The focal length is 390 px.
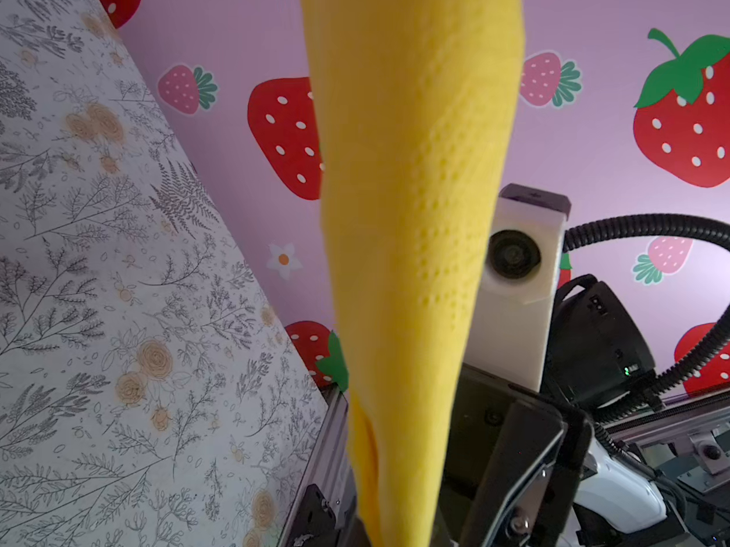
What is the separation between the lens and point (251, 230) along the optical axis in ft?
2.241

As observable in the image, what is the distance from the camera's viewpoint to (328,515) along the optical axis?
0.526 metres

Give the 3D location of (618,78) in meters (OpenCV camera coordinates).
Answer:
(0.351, -0.251, 0.516)

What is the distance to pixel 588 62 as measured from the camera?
519 mm

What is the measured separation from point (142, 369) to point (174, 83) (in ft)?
1.452

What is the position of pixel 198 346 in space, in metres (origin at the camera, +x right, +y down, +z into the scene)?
(-0.190, 0.079, 0.467)

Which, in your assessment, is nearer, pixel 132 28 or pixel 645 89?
pixel 645 89

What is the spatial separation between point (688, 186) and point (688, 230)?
51.1 cm

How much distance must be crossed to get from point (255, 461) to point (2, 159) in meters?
0.364

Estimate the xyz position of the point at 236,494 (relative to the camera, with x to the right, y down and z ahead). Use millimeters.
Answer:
(-137, 225, 430)

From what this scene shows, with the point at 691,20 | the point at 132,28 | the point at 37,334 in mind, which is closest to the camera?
the point at 37,334

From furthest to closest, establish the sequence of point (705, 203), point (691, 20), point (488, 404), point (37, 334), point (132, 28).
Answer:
point (132, 28), point (705, 203), point (691, 20), point (37, 334), point (488, 404)

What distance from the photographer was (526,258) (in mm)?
148

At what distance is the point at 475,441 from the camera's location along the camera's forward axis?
16.7 cm

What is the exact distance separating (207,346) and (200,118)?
1.166 ft

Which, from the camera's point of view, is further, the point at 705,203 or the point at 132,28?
the point at 132,28

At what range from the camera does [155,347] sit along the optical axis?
414 mm

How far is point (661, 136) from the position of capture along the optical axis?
20.66 inches

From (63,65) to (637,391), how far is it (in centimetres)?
60.3

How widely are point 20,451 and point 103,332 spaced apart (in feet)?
0.358

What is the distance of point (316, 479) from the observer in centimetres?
56.0

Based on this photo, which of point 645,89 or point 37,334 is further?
point 645,89

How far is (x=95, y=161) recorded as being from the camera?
44.2 centimetres
